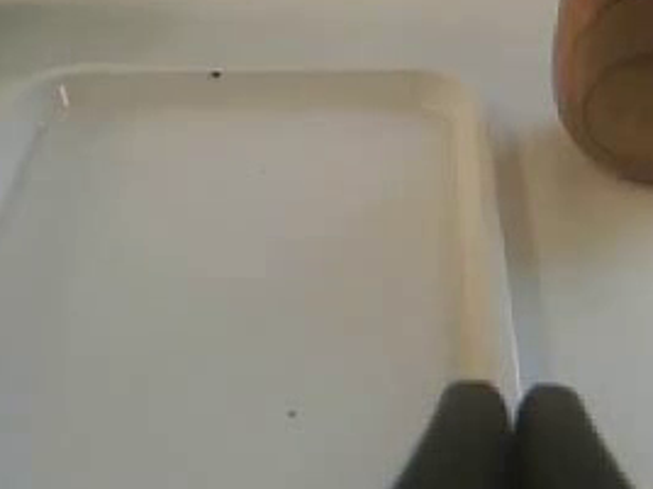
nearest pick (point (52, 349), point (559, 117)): point (52, 349)
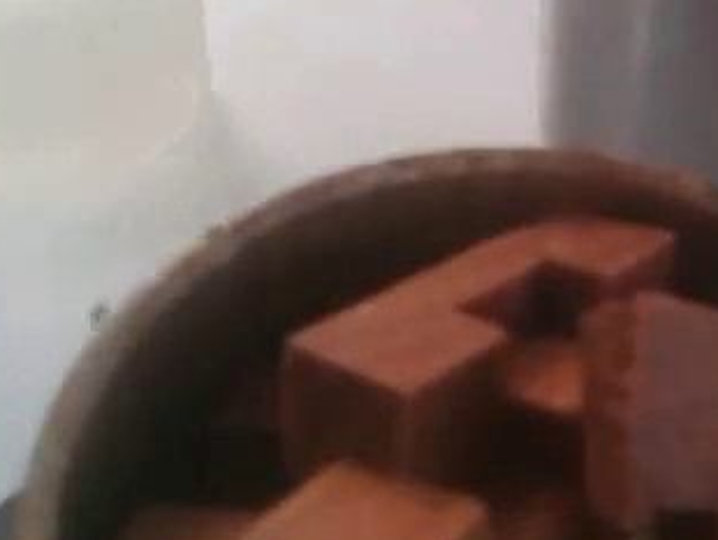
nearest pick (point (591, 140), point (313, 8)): point (591, 140)
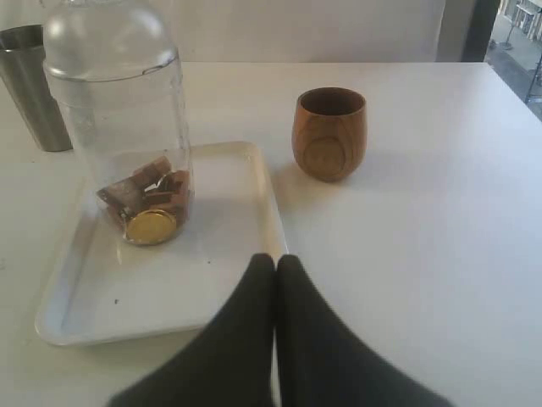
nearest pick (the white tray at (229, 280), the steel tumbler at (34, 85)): white tray
